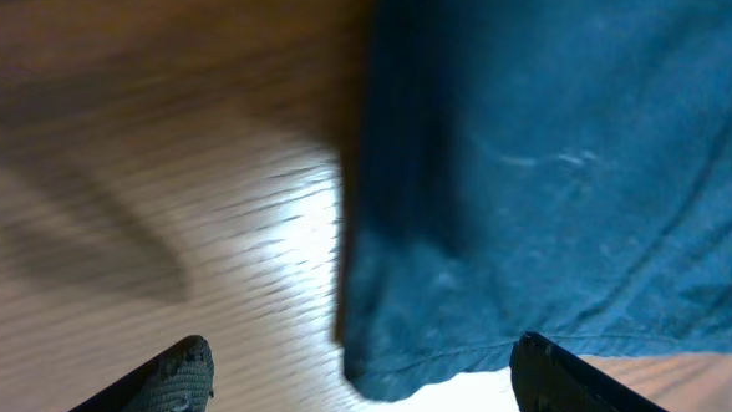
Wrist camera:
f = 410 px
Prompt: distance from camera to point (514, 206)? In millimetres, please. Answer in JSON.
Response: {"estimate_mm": 116}

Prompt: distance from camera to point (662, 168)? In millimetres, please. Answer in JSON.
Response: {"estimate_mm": 125}

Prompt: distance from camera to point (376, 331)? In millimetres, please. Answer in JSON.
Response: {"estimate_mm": 123}

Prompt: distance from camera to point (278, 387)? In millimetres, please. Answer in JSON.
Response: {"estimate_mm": 125}

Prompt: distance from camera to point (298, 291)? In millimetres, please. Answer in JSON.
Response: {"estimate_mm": 111}

